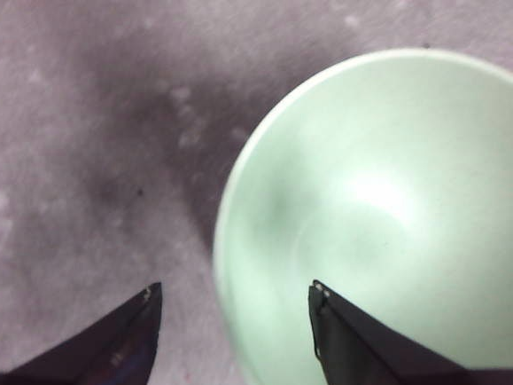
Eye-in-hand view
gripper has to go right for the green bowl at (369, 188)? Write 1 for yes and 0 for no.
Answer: 1
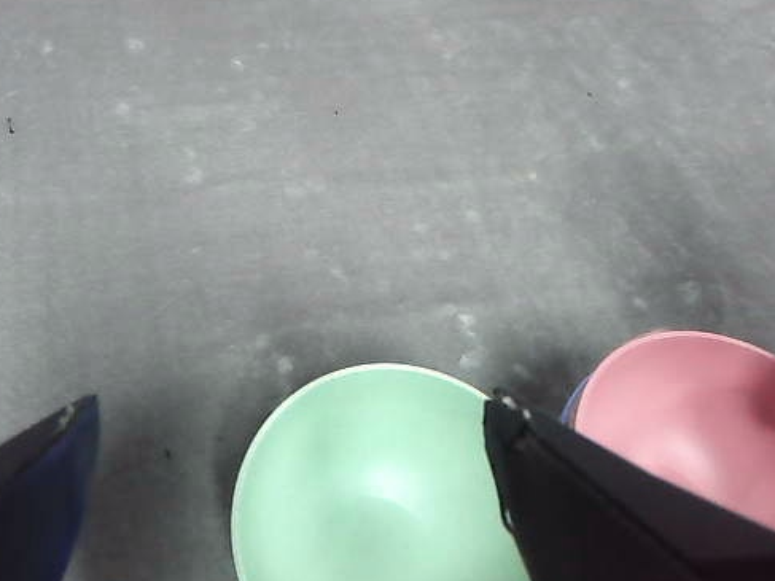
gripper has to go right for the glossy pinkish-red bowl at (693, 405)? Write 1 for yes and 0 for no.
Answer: 1
